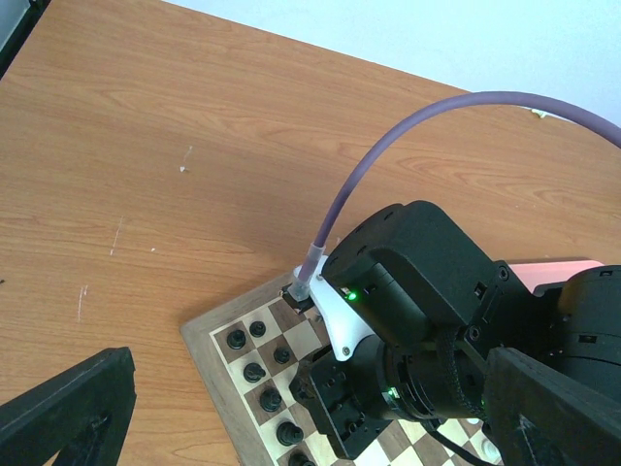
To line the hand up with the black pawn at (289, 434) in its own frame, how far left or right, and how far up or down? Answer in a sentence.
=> The gripper should go 0.017 m left and 0.225 m down.
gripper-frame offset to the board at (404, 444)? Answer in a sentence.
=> Using the gripper's own axes, the move from the fingertips to the board at (404, 444) is 0.091 m right, 0.262 m down and 0.172 m forward.
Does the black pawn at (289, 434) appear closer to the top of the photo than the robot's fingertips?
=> No.
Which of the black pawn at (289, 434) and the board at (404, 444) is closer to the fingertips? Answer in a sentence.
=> Closest is the black pawn.
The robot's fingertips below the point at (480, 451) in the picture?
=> No.
